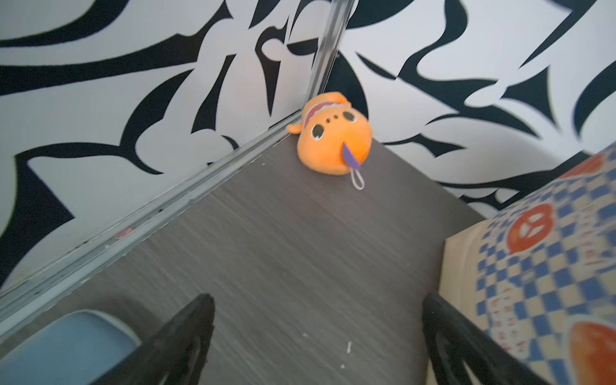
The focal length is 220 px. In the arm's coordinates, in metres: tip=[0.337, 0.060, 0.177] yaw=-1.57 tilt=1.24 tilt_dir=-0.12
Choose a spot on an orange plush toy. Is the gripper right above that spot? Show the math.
Orange plush toy: at (334, 130)
Spot straight below the gripper: (258, 357)
Offset right in the image ≈ 0.052 m
Offset up in the image ≈ 0.239 m
Image right, in the arm's axes = (cos(yaw), sin(yaw)) = (cos(-1.57), sin(-1.57)) = (0.001, -1.000)
Image up, in the arm's axes = (-sin(yaw), cos(yaw)) = (1.000, 0.001)
Move = offset right × image right + offset up × image up = 0.052 × (0.001, -1.000) + 0.239 × (1.000, 0.001) = (0.239, -0.052) m
New position = tip + move = (0.337, 0.060) + (0.239, -0.052) = (0.576, 0.008) m
Distance to move = √(0.239² + (-0.052)²) = 0.245 m
Lined up (within 0.02 m)? 0.245 ≥ 0.02, so no
